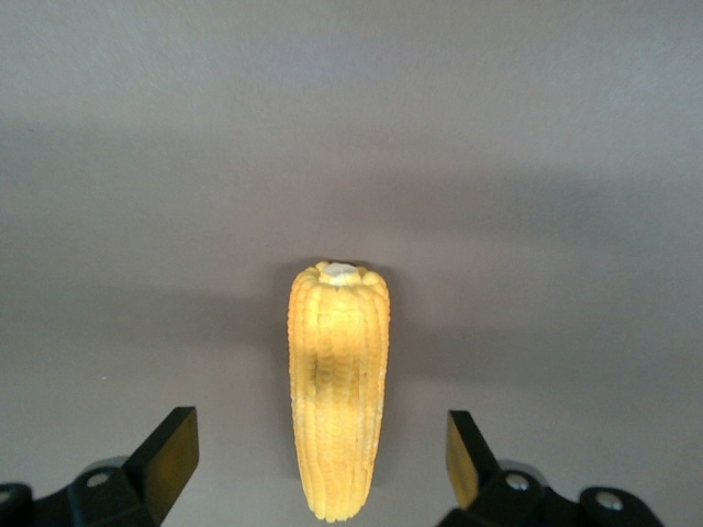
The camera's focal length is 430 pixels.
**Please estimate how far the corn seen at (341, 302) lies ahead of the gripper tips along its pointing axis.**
About 3.2cm.

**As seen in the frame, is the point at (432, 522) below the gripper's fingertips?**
Yes.

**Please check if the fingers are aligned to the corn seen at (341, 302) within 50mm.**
Yes.

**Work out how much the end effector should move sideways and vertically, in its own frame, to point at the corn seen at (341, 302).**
0.5cm right, 4.0cm up.

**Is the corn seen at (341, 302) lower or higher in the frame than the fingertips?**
Higher.

